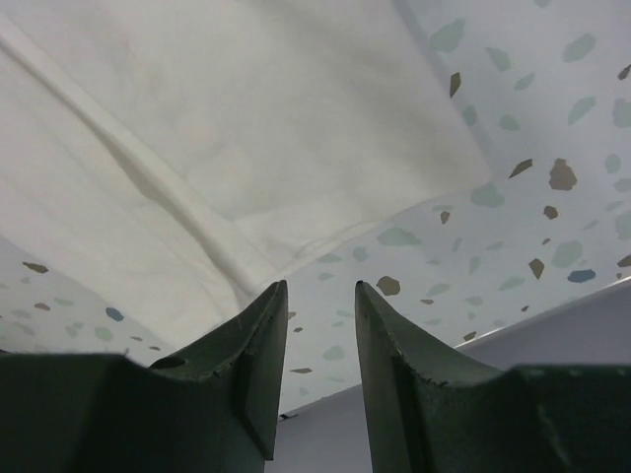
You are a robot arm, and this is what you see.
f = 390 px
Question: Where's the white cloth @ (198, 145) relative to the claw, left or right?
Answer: For the white cloth @ (198, 145), it's left.

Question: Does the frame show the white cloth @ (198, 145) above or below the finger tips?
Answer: In the frame, the white cloth @ (198, 145) is above the finger tips.

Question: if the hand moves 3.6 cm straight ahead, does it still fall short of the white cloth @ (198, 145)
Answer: yes

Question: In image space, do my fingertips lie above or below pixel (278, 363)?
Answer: The fingertips appear above pixel (278, 363) in the image.

